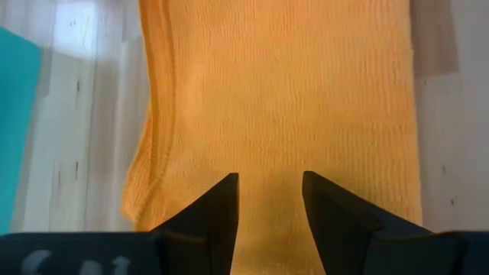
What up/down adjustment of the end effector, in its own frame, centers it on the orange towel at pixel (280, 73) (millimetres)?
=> Up by 42 millimetres.
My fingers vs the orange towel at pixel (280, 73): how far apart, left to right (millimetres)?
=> Right by 10 millimetres.
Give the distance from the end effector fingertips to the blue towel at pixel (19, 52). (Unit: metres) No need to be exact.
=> 0.30 metres.
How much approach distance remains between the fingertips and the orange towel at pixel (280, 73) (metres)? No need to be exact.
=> 0.06 metres.
